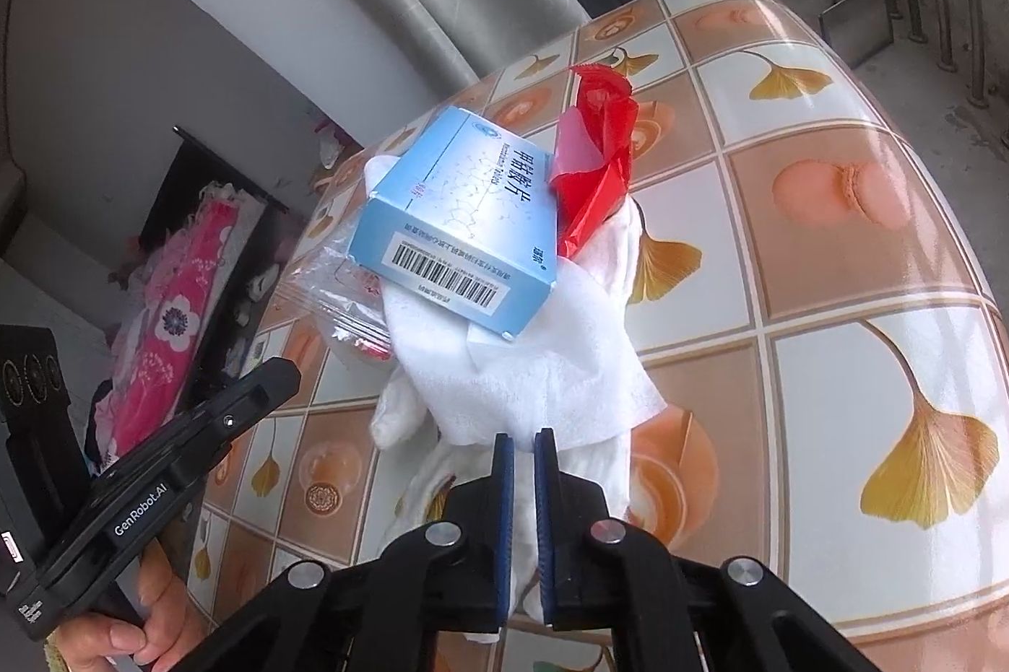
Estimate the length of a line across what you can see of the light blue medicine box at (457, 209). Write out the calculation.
True span ~ 6.8 cm
Edges: (386, 174), (556, 259)
Apparent span = sqrt((556 - 386)**2 + (259 - 174)**2) = 190 px
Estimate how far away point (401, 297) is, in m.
0.152
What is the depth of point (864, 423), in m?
0.101
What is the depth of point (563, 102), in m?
0.302
